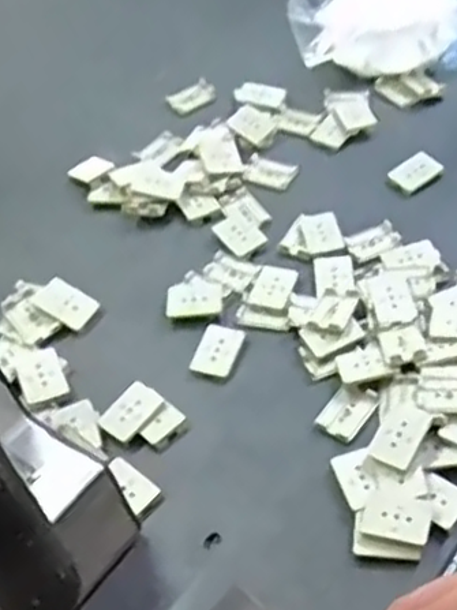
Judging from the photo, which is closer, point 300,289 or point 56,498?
point 56,498

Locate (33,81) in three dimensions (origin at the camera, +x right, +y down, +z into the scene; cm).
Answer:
(-16.7, -19.3, 76.8)

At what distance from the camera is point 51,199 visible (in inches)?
26.38

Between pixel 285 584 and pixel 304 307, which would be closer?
pixel 285 584

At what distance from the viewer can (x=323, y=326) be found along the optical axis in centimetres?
52.9

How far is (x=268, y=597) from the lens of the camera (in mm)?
435

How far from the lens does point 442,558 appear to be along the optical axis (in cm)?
43.5

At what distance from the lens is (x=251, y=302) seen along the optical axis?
1.862 feet

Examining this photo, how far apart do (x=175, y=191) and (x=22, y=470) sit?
0.919ft

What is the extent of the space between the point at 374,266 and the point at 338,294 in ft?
0.124

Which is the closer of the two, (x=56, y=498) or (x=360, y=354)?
(x=56, y=498)

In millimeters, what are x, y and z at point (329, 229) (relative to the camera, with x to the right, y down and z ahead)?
(73, -53, 592)

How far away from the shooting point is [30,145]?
2.366 ft

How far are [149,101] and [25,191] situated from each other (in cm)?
13.4

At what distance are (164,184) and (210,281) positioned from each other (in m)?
0.098

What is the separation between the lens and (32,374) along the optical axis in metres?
0.542

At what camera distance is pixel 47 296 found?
583 mm

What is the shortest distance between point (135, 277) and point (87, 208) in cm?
9.3

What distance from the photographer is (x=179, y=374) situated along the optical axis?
21.15 inches

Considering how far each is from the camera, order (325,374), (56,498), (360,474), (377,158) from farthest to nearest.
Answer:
1. (377,158)
2. (325,374)
3. (360,474)
4. (56,498)

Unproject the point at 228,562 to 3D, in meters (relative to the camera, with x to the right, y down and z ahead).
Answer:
(0.000, 0.144, 0.451)

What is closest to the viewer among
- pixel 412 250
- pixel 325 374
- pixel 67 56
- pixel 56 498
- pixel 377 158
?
pixel 56 498

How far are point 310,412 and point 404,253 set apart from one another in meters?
0.143
